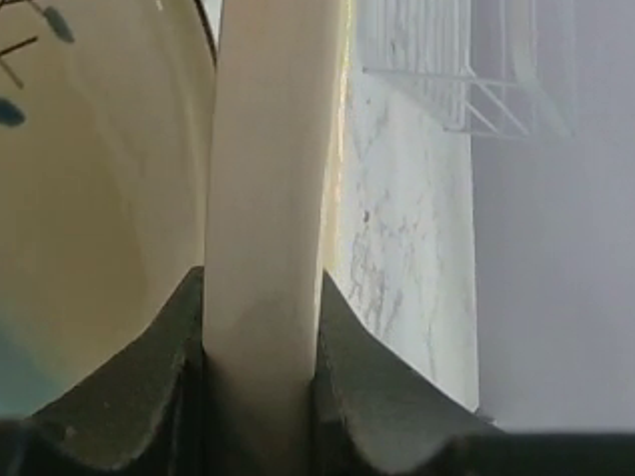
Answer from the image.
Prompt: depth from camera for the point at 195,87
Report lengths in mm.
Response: 275

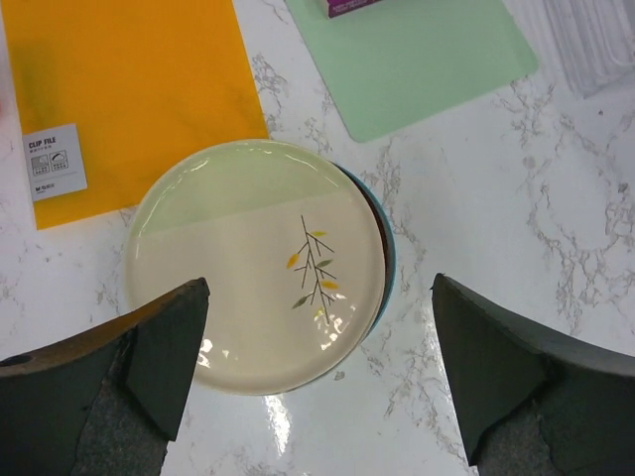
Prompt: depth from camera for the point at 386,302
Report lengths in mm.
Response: 349

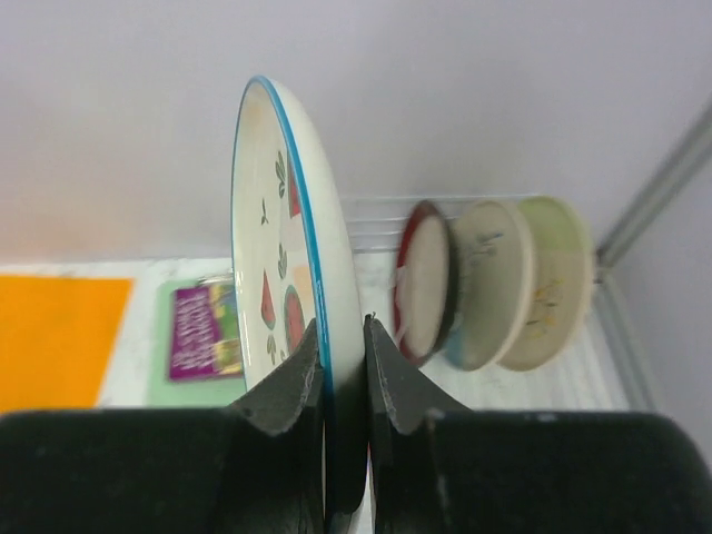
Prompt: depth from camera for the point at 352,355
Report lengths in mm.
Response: 105

